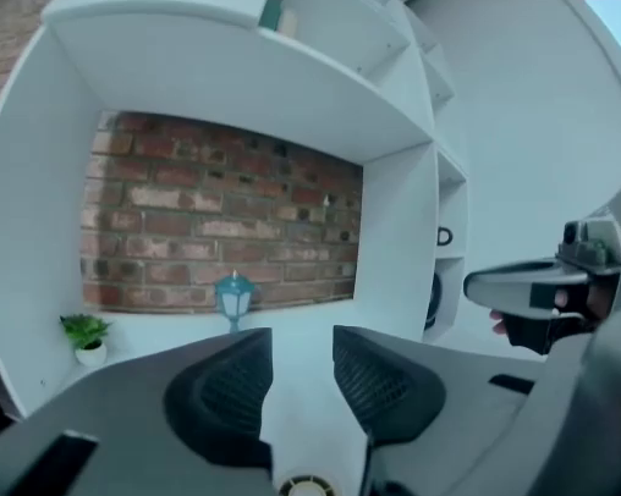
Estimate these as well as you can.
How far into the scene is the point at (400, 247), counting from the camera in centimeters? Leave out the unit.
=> 44.7
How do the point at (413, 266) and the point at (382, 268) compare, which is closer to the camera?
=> point at (413, 266)
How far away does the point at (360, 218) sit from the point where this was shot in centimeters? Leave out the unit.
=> 69.8
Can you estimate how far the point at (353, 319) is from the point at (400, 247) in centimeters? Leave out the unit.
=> 28.0
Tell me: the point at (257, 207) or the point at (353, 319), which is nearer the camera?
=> point at (257, 207)
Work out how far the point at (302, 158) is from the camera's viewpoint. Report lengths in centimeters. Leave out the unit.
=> 54.5
